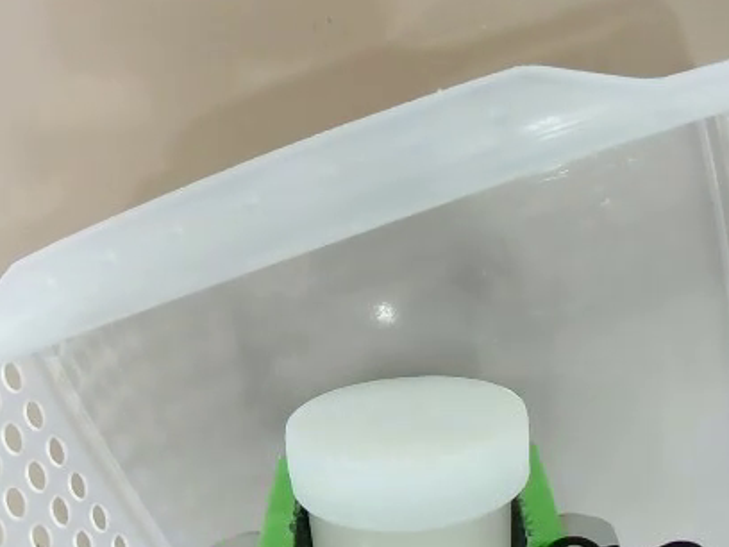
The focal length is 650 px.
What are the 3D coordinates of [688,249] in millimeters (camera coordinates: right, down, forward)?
(81, -7, 149)

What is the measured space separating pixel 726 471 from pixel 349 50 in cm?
16.2

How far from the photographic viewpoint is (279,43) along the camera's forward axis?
5.43 inches

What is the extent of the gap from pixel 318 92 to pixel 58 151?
66 mm

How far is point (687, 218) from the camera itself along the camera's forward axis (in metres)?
0.147

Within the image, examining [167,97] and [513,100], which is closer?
[513,100]

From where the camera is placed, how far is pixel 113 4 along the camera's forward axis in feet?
0.444

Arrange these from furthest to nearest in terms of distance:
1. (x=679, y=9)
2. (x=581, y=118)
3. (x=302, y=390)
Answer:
(x=302, y=390) > (x=679, y=9) > (x=581, y=118)

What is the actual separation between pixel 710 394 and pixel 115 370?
164 mm

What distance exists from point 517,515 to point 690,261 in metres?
0.078

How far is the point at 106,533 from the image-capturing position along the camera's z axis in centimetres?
16.2

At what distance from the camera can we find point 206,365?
0.532ft

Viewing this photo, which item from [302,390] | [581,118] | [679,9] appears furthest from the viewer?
[302,390]

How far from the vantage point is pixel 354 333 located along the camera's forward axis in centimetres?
15.9

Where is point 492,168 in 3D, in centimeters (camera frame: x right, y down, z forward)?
(1.4, -1.2, 7.2)

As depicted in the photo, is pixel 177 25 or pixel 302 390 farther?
pixel 302 390

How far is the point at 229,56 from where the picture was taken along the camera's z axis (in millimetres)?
139

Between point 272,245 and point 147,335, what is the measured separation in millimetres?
96

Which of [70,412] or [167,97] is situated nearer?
[167,97]

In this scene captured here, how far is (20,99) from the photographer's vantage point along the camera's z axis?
0.467 ft

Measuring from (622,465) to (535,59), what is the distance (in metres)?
0.114

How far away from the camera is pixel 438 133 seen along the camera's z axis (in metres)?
0.072

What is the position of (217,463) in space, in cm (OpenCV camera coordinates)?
(-4.1, 5.3, 17.2)
